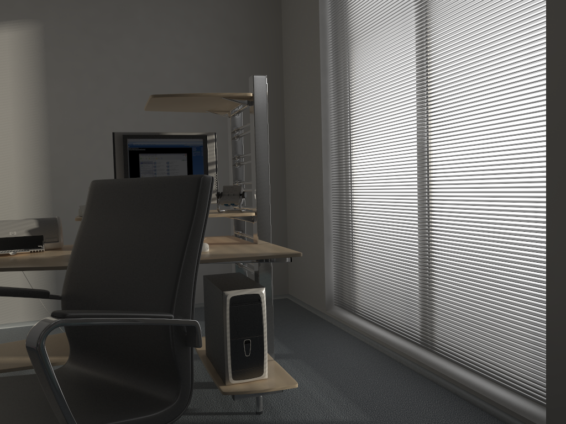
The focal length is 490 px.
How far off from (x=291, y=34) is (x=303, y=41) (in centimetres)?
29

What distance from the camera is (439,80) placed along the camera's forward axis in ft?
8.33

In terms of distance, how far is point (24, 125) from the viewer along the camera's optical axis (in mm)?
3726

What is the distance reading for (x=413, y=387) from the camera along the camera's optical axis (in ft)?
7.99

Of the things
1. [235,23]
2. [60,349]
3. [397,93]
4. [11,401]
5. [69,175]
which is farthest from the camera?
[235,23]

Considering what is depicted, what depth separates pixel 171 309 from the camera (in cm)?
117

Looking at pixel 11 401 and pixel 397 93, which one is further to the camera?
pixel 397 93

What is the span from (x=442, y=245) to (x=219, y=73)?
257cm

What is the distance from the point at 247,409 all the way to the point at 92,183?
1.30m

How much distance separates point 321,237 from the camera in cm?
379

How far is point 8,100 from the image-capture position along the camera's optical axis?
145 inches

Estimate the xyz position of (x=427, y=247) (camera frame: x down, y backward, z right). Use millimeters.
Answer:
(190, -2652, 782)

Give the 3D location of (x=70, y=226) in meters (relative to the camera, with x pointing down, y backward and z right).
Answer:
(0.12, -3.86, -1.67)

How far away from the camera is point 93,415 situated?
3.49 feet

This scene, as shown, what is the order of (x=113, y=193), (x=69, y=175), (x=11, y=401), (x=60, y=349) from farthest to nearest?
(x=69, y=175), (x=60, y=349), (x=113, y=193), (x=11, y=401)

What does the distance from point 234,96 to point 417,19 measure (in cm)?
112

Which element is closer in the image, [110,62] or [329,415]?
[329,415]

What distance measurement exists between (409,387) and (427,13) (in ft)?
6.34

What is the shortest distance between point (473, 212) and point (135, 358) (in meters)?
1.70

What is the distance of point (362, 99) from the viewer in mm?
3287

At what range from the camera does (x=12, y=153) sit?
146 inches

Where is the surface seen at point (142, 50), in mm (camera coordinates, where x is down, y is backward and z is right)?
(-1319, -3998, -1147)
